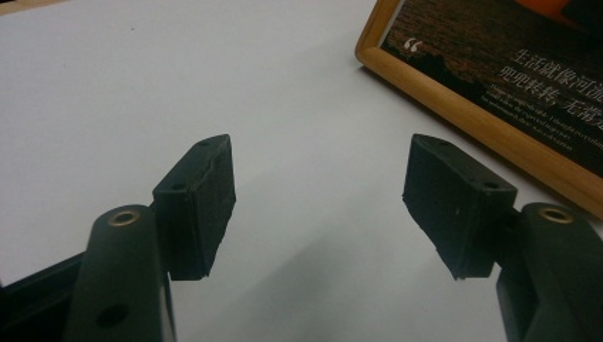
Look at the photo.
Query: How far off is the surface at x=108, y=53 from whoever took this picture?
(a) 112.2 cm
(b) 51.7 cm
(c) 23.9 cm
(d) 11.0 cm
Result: (c)
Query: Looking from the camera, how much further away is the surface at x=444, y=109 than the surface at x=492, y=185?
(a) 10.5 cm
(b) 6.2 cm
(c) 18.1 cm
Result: (a)
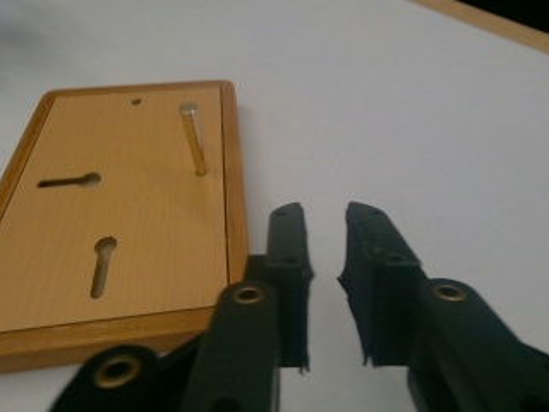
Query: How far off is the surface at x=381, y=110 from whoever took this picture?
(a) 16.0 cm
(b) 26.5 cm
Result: (b)
